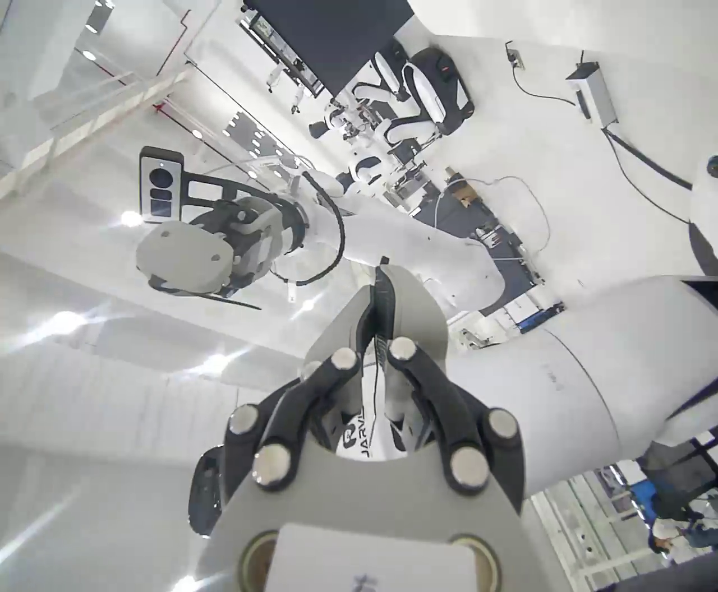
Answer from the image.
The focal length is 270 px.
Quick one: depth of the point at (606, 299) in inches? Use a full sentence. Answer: Seen from the camera, the point at (606, 299) lies at a depth of 15.5 in.
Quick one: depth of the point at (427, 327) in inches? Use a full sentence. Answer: Seen from the camera, the point at (427, 327) lies at a depth of 3.9 in.
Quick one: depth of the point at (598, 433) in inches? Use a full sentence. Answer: Seen from the camera, the point at (598, 433) lies at a depth of 12.9 in.
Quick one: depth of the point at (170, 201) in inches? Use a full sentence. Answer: Seen from the camera, the point at (170, 201) lies at a depth of 9.3 in.
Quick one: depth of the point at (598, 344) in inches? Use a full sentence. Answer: Seen from the camera, the point at (598, 344) lies at a depth of 14.1 in.
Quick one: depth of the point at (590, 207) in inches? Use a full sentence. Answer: Seen from the camera, the point at (590, 207) lies at a depth of 67.3 in.
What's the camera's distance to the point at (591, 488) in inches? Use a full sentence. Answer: In camera coordinates, the point at (591, 488) has a depth of 108.0 in.
